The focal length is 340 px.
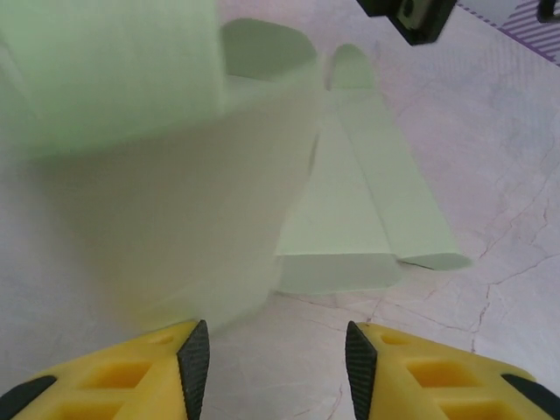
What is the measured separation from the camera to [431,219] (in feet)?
0.703

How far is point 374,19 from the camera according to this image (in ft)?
1.254

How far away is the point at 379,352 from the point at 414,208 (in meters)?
0.165

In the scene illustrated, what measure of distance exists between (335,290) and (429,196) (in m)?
0.104

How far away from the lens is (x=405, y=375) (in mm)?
62

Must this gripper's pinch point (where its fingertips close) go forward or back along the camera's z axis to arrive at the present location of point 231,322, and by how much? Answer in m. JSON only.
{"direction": "forward", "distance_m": 0.057}

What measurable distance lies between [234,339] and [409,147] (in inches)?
7.43

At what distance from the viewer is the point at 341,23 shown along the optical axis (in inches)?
14.02

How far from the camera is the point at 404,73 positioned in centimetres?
32.1

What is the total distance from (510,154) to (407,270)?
175 mm

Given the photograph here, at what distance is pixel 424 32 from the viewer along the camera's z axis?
0.125m

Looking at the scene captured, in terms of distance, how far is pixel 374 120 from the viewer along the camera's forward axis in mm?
265

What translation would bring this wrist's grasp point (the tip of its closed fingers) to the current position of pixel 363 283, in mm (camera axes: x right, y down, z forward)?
(44, 2, 82)

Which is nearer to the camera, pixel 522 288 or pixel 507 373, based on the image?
pixel 507 373

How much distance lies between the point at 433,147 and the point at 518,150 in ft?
0.297

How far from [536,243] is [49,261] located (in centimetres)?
27.6

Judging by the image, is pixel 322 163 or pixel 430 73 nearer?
pixel 322 163

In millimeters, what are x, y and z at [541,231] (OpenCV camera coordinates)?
(180, 14, 230)

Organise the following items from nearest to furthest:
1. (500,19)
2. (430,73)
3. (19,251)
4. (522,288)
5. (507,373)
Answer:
(507,373), (19,251), (522,288), (430,73), (500,19)

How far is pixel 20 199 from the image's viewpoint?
15.6cm

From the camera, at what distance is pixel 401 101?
11.34 inches

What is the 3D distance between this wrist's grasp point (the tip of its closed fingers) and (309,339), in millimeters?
61

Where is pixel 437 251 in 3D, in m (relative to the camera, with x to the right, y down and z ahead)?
(0.095, 0.024, 0.199)

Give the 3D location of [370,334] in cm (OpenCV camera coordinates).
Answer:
(2.2, 2.9, 7.9)

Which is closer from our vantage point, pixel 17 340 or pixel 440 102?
pixel 17 340

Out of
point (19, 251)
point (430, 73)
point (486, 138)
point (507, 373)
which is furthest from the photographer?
point (430, 73)

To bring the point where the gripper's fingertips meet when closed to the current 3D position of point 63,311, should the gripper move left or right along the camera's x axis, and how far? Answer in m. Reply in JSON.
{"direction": "left", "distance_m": 0.083}
